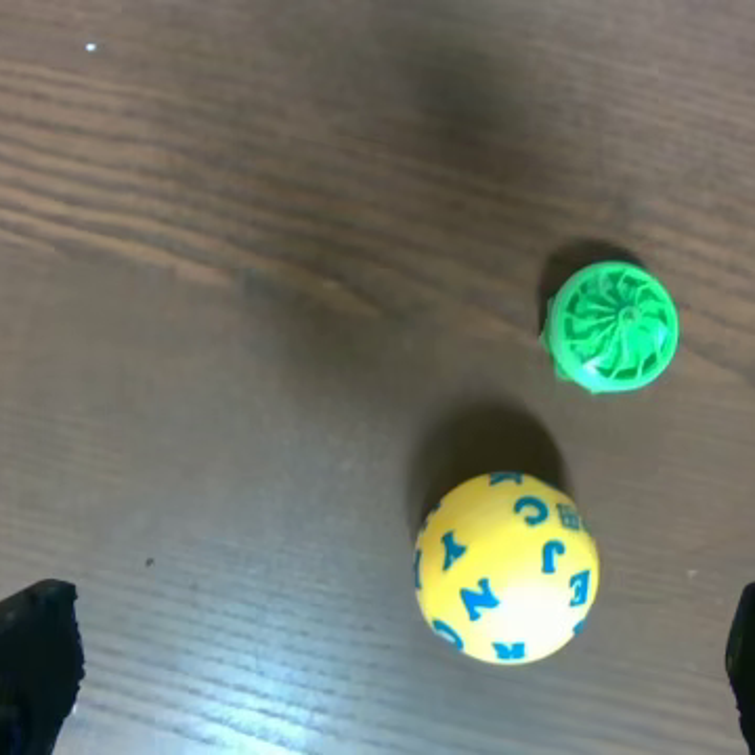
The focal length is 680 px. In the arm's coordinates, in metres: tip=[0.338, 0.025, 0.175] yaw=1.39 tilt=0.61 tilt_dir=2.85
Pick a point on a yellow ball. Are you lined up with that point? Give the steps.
Yellow ball: pixel (504, 554)
Spot straight below the gripper: (356, 528)
Gap right in the picture ~ 0.045 m
Gap up in the picture ~ -0.004 m
Picture right, in the arm's axes = (cos(yaw), sin(yaw)) = (cos(1.39), sin(1.39)) = (0.180, 0.984)
Picture up, in the arm's axes = (-sin(yaw), cos(yaw)) = (-0.984, 0.180)
Move = gap right * picture right + gap up * picture up = 0.045 * (0.180, 0.984) + (-0.004) * (-0.984, 0.180) = (0.012, 0.044) m
Goal = tip + move = (0.338, 0.025) + (0.012, 0.044) = (0.350, 0.069) m
Length of the move = sqrt(0.012**2 + 0.044**2) = 0.046 m
Lined up (within 0.02 m)? 0.046 >= 0.02, so no
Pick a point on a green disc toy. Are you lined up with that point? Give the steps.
Green disc toy: pixel (611, 328)
Spot straight below the gripper: (356, 528)
Gap right in the picture ~ 0.096 m
Gap up in the picture ~ 0.080 m
Picture right, in the arm's axes = (cos(yaw), sin(yaw)) = (cos(1.39), sin(1.39)) = (0.180, 0.984)
Picture up, in the arm's axes = (-sin(yaw), cos(yaw)) = (-0.984, 0.180)
Move = gap right * picture right + gap up * picture up = 0.096 * (0.180, 0.984) + 0.080 * (-0.984, 0.180) = (-0.061, 0.109) m
Goal = tip + move = (0.338, 0.025) + (-0.061, 0.109) = (0.277, 0.134) m
Length of the move = sqrt((-0.061)**2 + 0.109**2) = 0.125 m
Lined up (within 0.02 m)? 0.125 >= 0.02, so no
